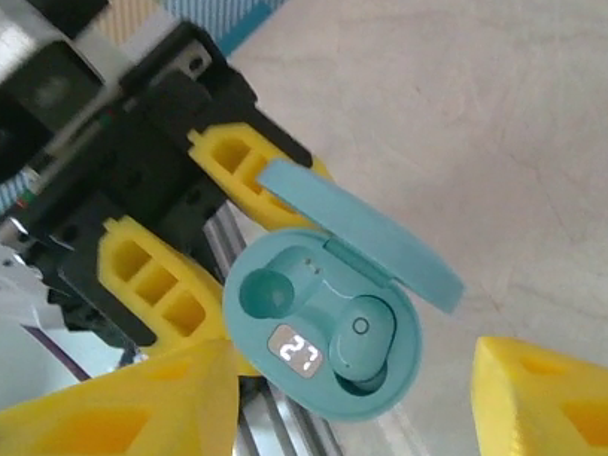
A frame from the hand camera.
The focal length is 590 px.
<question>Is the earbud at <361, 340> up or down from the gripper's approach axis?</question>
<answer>down</answer>
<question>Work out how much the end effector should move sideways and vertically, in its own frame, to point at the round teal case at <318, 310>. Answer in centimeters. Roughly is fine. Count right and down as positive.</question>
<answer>[-1, 4]</answer>
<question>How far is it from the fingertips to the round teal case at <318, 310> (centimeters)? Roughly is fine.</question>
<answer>7</answer>
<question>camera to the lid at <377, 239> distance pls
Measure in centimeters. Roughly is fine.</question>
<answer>13</answer>
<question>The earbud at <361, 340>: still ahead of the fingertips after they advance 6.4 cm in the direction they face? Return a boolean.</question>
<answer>false</answer>
